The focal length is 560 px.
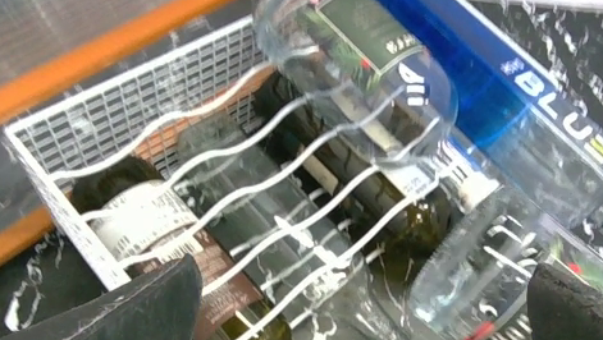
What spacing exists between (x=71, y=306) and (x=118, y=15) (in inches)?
9.14

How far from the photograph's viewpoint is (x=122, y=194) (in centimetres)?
43.0

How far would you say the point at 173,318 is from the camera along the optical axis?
13.2cm

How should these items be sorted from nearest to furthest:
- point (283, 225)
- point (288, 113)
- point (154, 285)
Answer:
point (154, 285), point (283, 225), point (288, 113)

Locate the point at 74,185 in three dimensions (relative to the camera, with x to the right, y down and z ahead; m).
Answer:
(-0.171, 0.013, 0.446)

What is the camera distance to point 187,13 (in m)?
0.435

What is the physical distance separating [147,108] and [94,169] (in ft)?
0.231

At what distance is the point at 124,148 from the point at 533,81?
31.4 cm

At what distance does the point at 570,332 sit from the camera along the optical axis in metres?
0.109

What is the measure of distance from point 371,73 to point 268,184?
13.5 centimetres

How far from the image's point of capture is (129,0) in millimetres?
463

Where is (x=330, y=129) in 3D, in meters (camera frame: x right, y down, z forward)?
(0.027, -0.034, 0.478)

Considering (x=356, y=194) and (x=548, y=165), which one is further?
(x=356, y=194)

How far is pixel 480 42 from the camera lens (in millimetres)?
431

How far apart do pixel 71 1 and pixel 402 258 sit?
0.345 meters

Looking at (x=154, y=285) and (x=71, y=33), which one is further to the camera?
(x=71, y=33)

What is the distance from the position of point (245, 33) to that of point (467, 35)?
178 millimetres

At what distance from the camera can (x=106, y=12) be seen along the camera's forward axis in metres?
0.451

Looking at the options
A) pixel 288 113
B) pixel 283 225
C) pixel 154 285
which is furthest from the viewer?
pixel 288 113

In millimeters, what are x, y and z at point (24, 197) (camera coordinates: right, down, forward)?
(-237, 25, 508)

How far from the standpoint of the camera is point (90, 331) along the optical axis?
9.6cm

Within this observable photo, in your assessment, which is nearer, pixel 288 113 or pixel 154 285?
pixel 154 285

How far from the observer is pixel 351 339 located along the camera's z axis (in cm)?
46.8
